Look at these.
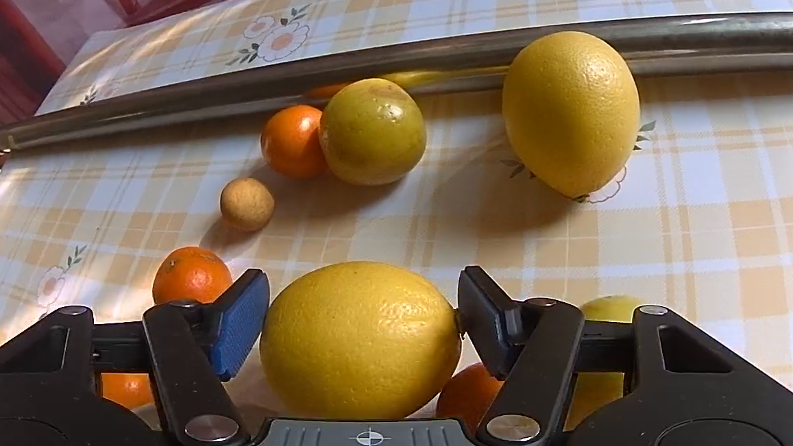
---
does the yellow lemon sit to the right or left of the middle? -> Right
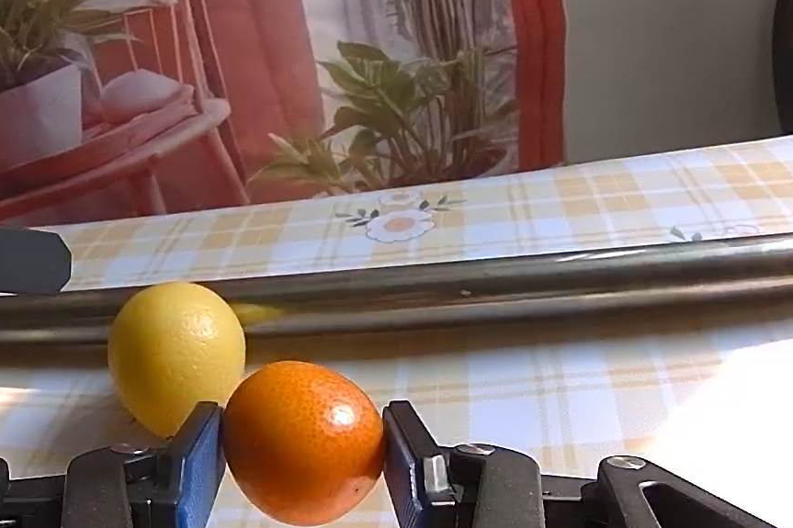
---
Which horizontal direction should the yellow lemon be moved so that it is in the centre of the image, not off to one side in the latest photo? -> Right
